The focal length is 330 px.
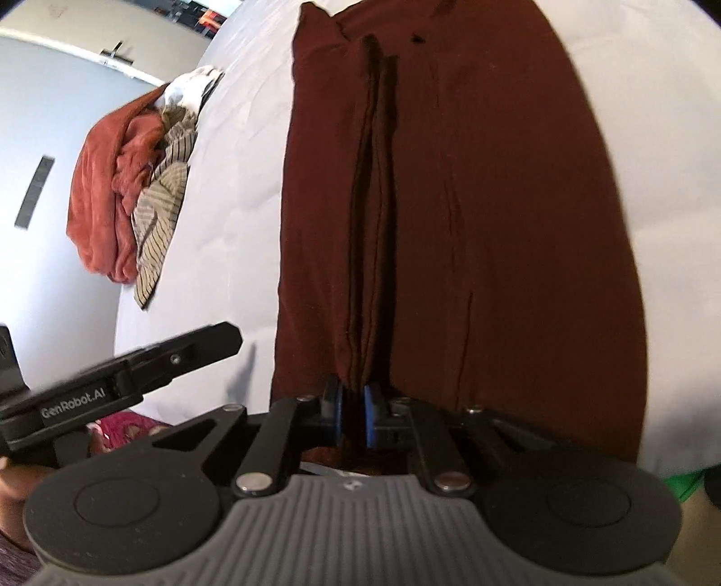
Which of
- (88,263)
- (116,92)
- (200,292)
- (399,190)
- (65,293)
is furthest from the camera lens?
(116,92)

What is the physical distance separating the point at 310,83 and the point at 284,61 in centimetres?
21.2

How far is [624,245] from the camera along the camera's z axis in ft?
0.27

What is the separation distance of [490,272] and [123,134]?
73.0 centimetres

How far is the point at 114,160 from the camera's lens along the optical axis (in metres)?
0.49

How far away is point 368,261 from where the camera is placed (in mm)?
164

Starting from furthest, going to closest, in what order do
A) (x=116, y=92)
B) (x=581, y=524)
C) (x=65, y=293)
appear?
(x=116, y=92) → (x=65, y=293) → (x=581, y=524)

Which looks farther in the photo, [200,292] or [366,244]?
[200,292]

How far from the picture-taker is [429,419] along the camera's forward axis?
0.08m

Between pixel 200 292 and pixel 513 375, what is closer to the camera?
pixel 513 375

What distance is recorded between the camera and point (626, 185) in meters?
0.10

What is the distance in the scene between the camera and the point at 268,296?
0.24 m

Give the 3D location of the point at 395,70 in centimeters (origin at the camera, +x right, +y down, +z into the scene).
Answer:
(2.6, -14.7, 17.4)

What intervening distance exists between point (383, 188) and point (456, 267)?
0.215 feet

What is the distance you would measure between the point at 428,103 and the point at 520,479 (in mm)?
165

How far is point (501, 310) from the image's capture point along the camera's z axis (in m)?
0.11

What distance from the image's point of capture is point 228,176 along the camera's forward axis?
35.3 cm

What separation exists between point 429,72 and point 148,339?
20.24 inches

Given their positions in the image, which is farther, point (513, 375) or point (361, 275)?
point (361, 275)

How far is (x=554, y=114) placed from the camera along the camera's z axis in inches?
3.80

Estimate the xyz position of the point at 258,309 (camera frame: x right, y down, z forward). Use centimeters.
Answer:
(-7.3, 0.3, 25.0)

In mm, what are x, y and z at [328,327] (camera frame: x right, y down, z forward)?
(-12, 11, 161)

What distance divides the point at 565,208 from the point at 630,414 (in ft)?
0.23
